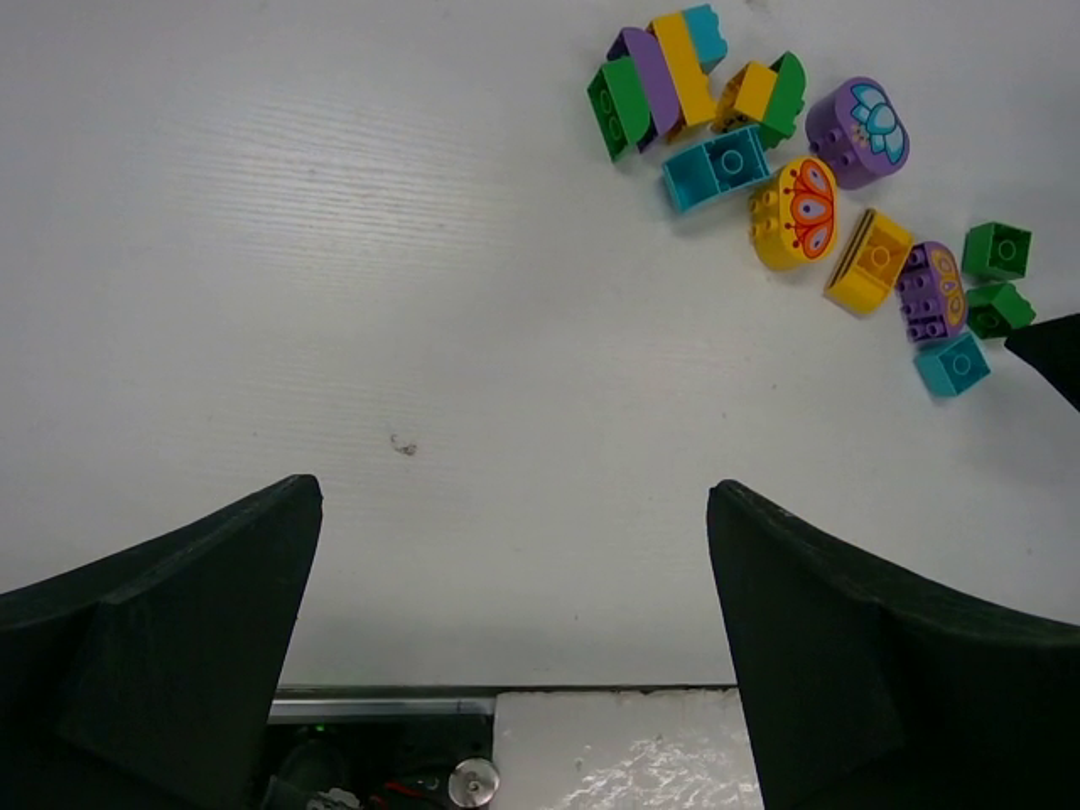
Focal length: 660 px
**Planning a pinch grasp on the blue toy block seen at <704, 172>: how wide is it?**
about 3.2cm

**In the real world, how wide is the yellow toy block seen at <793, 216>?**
about 4.8cm

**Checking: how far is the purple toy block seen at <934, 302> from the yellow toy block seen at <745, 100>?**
about 17.4cm

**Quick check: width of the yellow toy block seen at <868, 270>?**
about 3.6cm

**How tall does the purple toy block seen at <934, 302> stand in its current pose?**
about 3.1cm

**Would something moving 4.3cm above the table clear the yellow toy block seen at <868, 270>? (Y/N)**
Y

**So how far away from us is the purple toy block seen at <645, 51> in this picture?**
about 36.8cm

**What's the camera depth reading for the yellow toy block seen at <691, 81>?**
about 37.3cm

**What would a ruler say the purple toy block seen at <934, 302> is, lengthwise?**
about 6.0cm

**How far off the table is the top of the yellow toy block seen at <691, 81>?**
about 3.2cm

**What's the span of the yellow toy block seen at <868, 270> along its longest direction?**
about 6.0cm

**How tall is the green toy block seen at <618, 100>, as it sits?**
about 3.2cm

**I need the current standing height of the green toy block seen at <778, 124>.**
about 3.2cm

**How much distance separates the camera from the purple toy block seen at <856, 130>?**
about 39.5cm

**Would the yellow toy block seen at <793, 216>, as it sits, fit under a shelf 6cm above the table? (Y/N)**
Y

